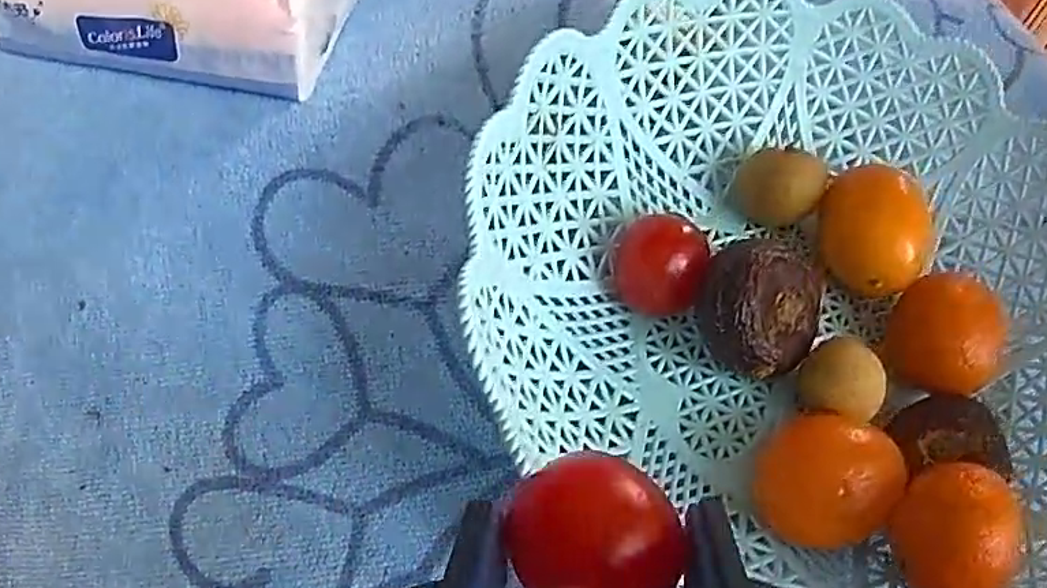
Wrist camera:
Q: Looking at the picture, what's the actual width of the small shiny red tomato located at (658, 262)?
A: ~1 in
